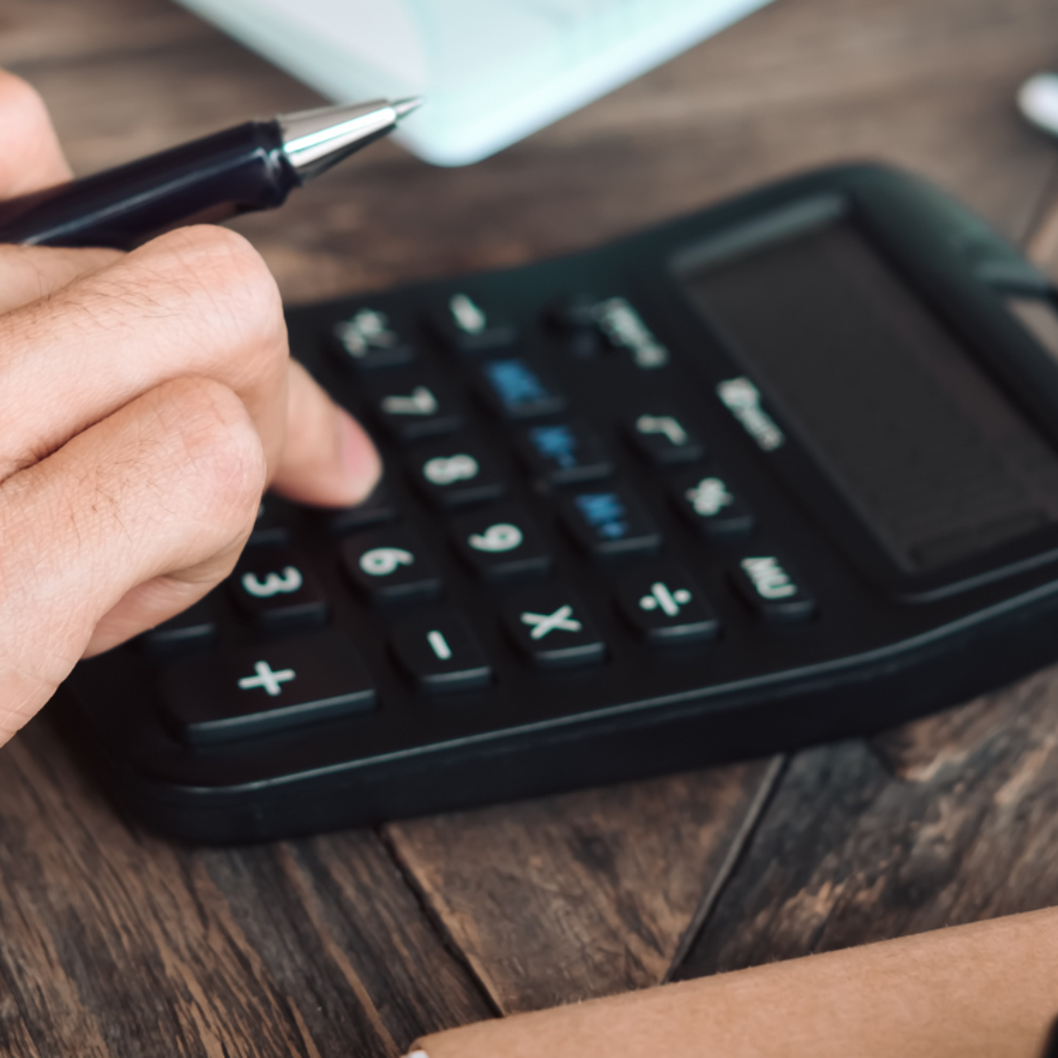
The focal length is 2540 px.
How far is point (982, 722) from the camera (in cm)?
28.6
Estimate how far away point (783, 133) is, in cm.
38.4
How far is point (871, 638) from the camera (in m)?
0.28
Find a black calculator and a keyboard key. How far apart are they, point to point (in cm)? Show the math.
Black calculator: at (675, 521), depth ≈ 29.1 cm
Keyboard key: at (268, 690), depth ≈ 26.6 cm
Difference across the image ≈ 4.8 cm
Depth difference = 29.1 − 26.6 = 2.5 cm
Distance = √(difference across the image² + depth difference²) = √(4.8² + 2.5²) = 5.4 cm
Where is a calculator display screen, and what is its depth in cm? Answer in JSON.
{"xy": [885, 395], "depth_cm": 30.8}
